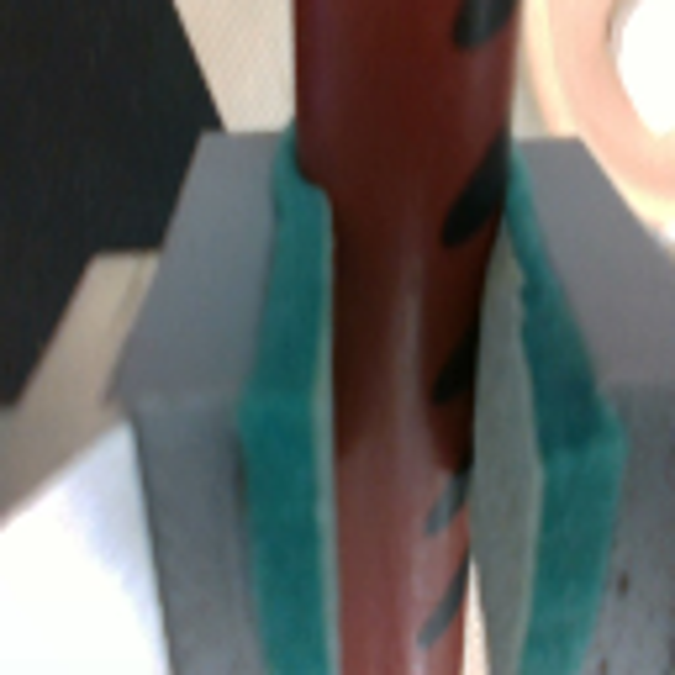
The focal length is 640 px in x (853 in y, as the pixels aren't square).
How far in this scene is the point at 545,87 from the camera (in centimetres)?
18.4

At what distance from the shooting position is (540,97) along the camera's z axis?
186 mm
